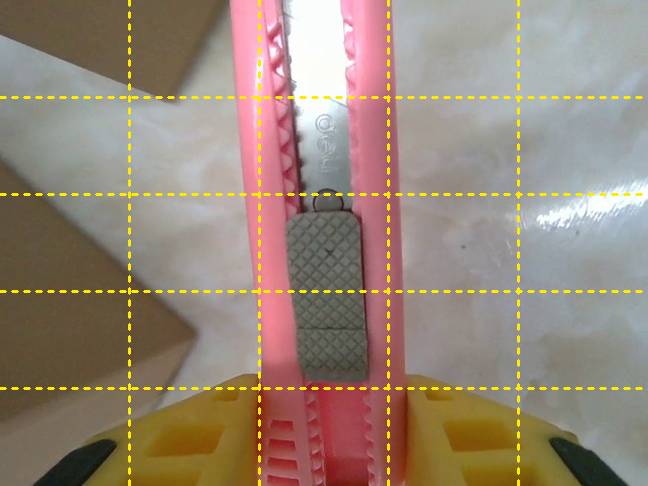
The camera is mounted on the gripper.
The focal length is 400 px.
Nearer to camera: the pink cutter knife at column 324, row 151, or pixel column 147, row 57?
The pink cutter knife at column 324, row 151
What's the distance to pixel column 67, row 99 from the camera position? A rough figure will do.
22cm
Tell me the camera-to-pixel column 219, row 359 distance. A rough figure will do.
20cm
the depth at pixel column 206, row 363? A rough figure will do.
20cm
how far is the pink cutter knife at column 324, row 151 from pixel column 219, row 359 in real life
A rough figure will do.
15cm
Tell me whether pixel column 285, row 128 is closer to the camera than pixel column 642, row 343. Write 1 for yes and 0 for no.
1
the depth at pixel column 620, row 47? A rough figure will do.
13cm
